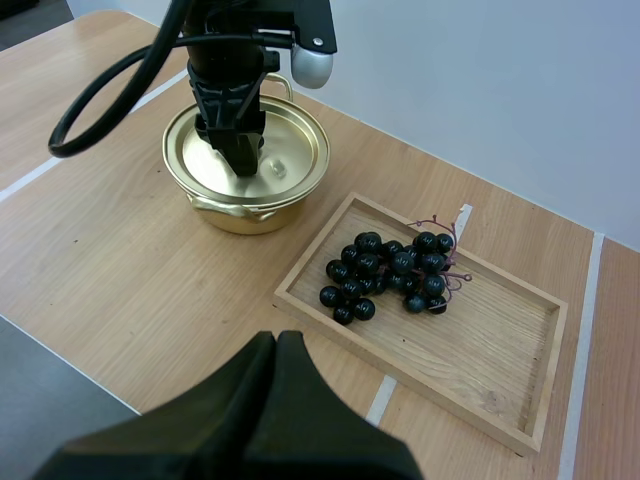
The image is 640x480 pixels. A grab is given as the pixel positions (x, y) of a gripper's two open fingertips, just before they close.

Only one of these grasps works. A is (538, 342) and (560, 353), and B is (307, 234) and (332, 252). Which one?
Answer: A

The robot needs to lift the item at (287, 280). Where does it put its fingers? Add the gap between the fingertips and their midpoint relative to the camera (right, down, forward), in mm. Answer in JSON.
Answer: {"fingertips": [[401, 394], [411, 357]], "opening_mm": 36, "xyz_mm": [75, 119, 347]}

